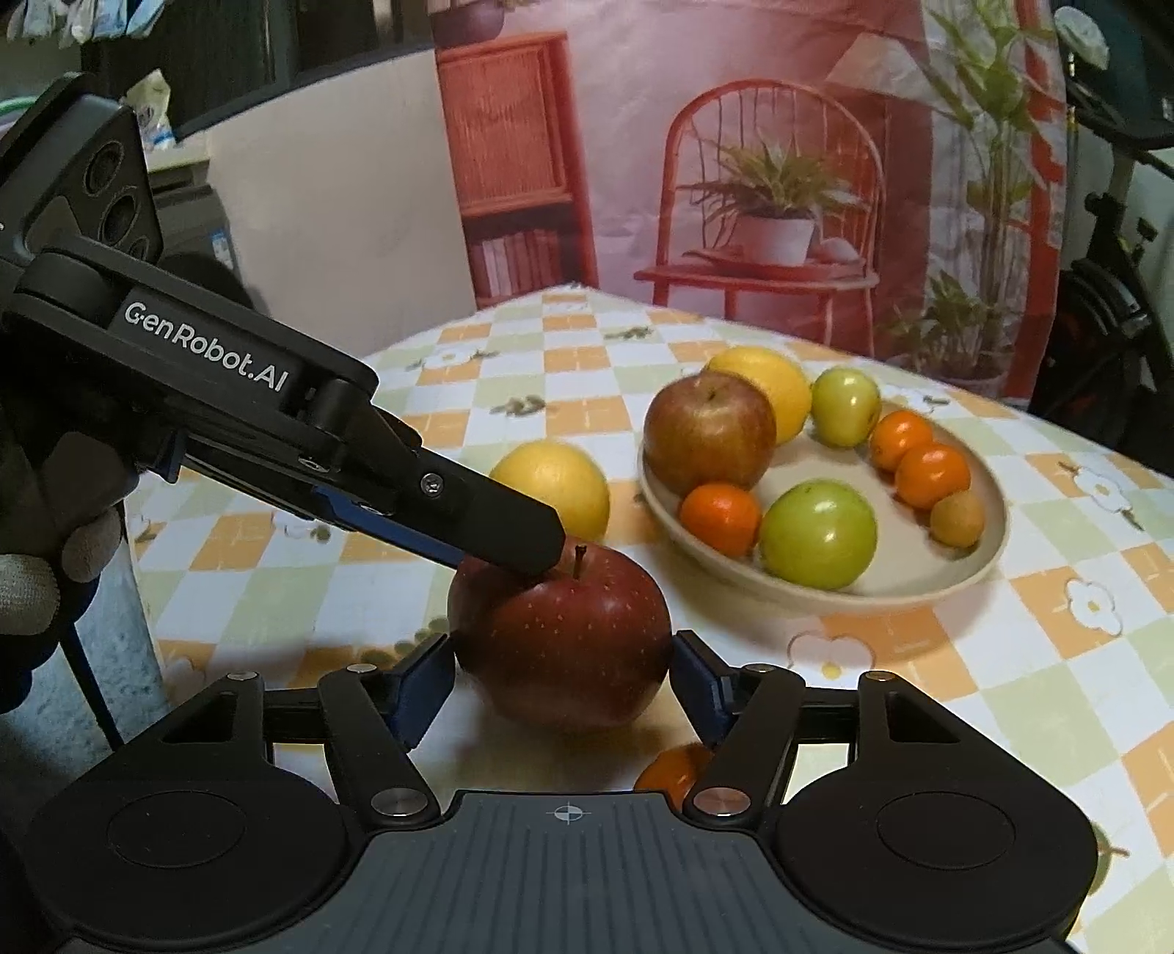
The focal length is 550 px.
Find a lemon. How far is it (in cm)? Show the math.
Pixel: (560, 475)
Endpoints: (515, 448), (608, 516)
Span in the image = √((608 - 515)² + (516 - 448)²) = 115 px
Real span ≈ 4.9 cm
Depth = focal length × real span / span in the image = 550 × 4.9 / 115 = 23.4 cm
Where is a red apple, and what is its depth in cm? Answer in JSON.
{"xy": [572, 650], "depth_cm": 12.8}
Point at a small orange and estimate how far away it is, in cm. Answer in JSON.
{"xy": [719, 514], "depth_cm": 22.3}
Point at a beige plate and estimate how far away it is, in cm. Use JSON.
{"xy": [910, 571], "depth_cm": 21.3}
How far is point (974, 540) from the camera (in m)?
0.206
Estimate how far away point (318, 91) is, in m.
0.866
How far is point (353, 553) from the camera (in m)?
0.275
